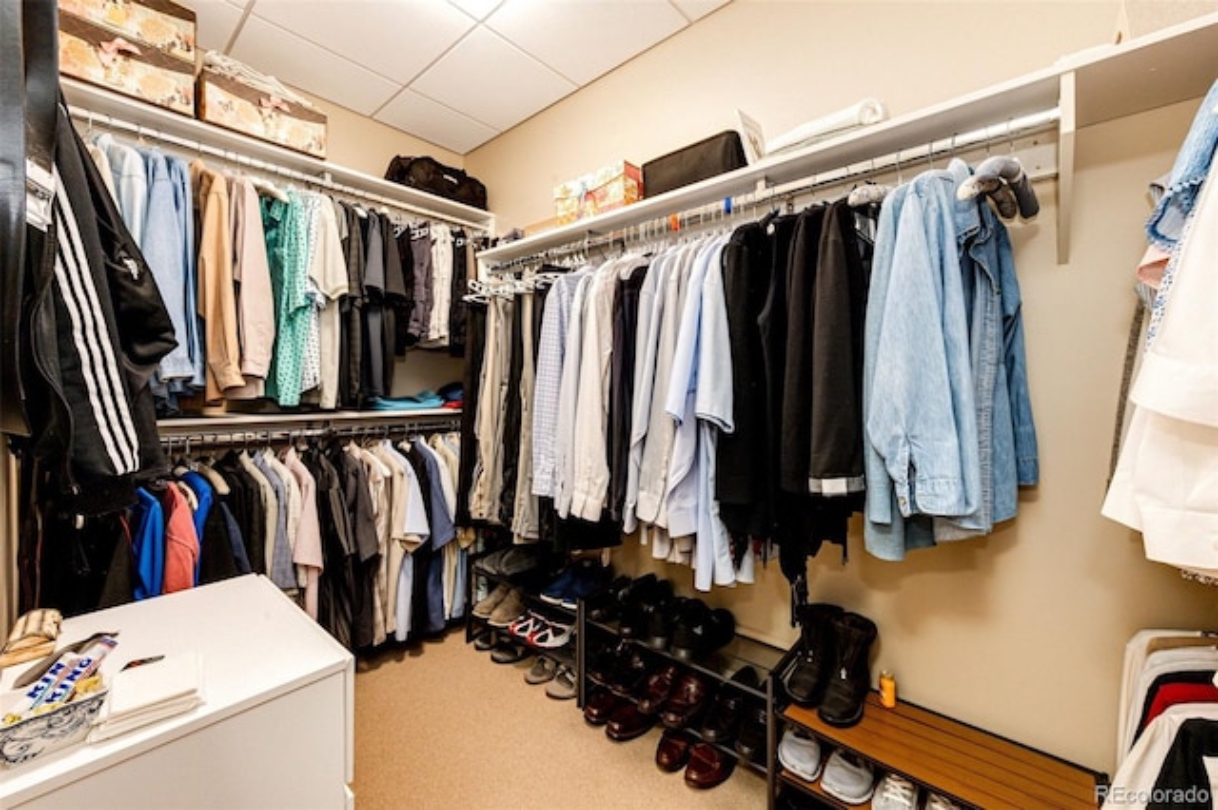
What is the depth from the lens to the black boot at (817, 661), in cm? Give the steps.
Opposite edges: (825, 603), (801, 707)
Physical size parallel to the image plane ≈ 31.0 cm
Apparent size = sqrt((825 - 801)^2 + (707 - 603)^2) = 107 px
Focal length ≈ 500 px
Depth = focal length * physical size / apparent size = 500 * 31.0 / 107 = 144.9 cm
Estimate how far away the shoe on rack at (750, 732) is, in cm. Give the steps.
Opposite edges: (757, 707), (753, 763)
Physical size parallel to the image plane ≈ 17.6 cm
Apparent size = sqrt((757 - 753)^2 + (763 - 707)^2) = 56 px
Depth = focal length * physical size / apparent size = 500 * 17.6 / 56 = 157.1 cm
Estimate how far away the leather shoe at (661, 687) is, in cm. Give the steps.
Opposite edges: (671, 665), (647, 714)
Physical size parallel to the image plane ≈ 19.2 cm
Apparent size = sqrt((671 - 647)^2 + (714 - 665)^2) = 55 px
Depth = focal length * physical size / apparent size = 500 * 19.2 / 55 = 174.5 cm
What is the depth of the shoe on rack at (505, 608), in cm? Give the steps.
Opposite edges: (518, 589), (488, 625)
Physical size parallel to the image plane ≈ 21.7 cm
Apparent size = sqrt((518 - 488)^2 + (625 - 589)^2) = 47 px
Depth = focal length * physical size / apparent size = 500 * 21.7 / 47 = 230.9 cm
